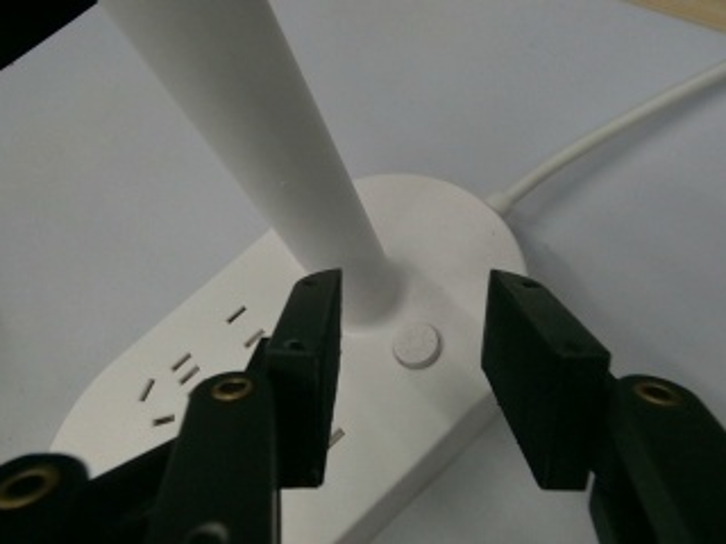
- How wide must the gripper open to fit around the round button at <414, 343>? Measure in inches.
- approximately 0.5 inches
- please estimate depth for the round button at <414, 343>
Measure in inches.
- approximately 5.7 inches
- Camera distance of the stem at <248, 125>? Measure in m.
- approximately 0.086 meters
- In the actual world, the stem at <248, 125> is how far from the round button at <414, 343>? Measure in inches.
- approximately 3.2 inches
